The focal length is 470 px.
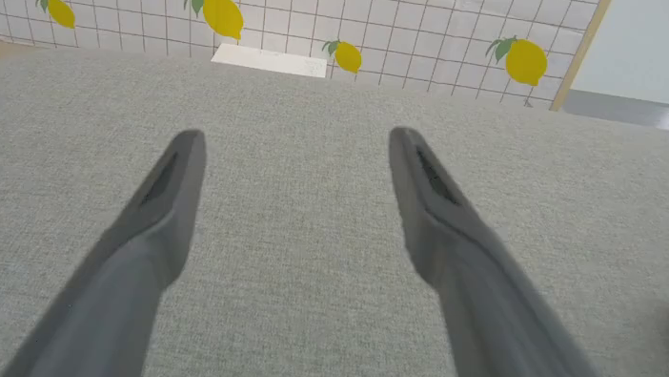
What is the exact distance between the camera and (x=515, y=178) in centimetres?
32.8

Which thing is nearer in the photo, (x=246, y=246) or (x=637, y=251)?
(x=246, y=246)

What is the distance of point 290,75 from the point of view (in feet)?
1.312

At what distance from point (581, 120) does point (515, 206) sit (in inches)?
6.26

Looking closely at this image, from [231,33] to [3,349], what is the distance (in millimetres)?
769

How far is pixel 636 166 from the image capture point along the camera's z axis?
14.48 inches

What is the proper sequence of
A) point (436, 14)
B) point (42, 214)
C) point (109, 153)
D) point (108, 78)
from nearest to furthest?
point (42, 214), point (109, 153), point (108, 78), point (436, 14)

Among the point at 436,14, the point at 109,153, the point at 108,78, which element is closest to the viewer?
the point at 109,153

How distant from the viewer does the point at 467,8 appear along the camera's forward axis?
81.9 centimetres

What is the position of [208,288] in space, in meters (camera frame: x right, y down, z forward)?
(-0.059, 0.046, 0.223)

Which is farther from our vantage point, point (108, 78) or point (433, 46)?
point (433, 46)

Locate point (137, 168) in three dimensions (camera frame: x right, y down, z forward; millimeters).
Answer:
(-120, -12, 276)

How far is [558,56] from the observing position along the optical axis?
874 millimetres

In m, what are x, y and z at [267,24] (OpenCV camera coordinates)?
(-0.126, -0.309, 0.845)

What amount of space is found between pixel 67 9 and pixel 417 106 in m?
0.794

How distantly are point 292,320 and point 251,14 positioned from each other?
2.410 ft

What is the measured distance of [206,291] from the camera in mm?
222

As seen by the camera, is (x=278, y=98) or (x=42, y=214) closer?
(x=42, y=214)

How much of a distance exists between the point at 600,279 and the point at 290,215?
0.547 ft

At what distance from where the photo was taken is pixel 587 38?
2.786 ft

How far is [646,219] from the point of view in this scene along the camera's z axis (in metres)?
0.318

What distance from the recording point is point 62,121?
0.982 feet

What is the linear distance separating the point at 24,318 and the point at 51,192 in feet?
0.260
